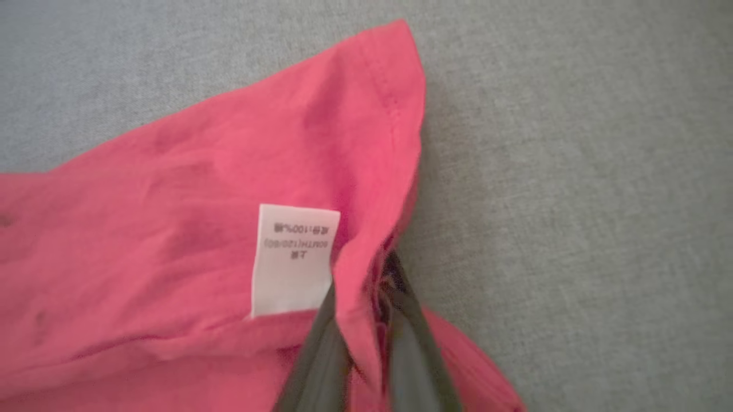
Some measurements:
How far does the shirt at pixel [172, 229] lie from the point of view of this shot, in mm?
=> about 95 millimeters
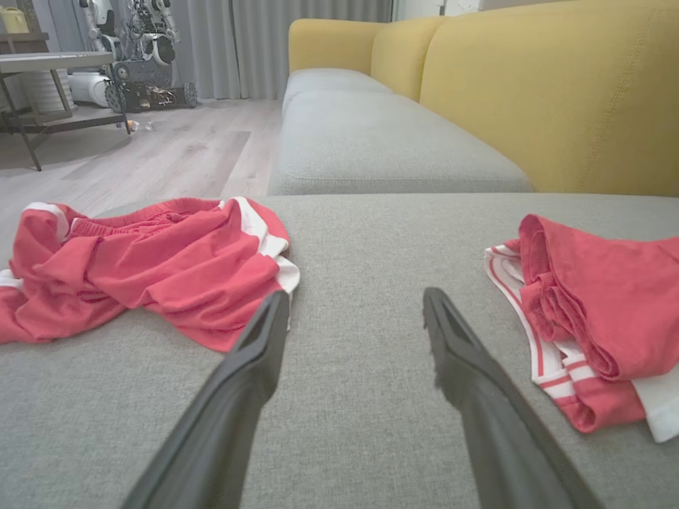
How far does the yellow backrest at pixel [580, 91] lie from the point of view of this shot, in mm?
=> about 657 millimeters
